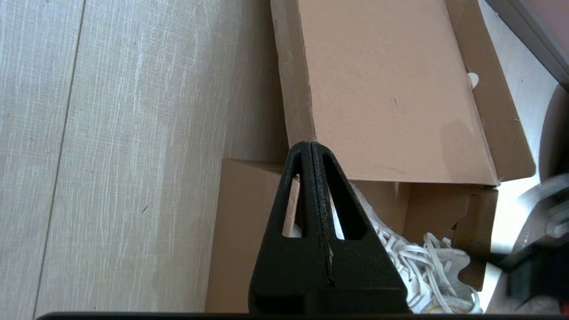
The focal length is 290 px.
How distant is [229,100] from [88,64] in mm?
108

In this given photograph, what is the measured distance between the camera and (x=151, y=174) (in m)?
0.236

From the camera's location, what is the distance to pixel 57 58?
0.204 metres

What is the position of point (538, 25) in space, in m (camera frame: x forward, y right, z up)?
(0.613, 0.545, 0.298)

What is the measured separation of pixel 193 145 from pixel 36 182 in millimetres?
110

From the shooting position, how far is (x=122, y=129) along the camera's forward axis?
0.747 ft

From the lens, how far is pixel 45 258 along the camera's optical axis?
203mm

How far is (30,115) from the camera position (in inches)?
7.83

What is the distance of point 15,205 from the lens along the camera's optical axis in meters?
0.192

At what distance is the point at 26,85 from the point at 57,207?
0.284ft

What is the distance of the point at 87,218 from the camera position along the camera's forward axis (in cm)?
21.6

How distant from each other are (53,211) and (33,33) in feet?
0.401

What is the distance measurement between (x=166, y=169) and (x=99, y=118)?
0.204 feet

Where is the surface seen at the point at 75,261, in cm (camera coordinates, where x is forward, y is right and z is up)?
(21.3, -15.4, -7.2)

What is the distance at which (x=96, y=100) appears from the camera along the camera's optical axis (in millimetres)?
219

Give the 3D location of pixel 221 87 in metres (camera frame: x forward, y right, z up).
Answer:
(0.257, -0.055, 0.068)

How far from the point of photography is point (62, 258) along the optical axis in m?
0.209

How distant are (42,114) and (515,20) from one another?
2.685 ft
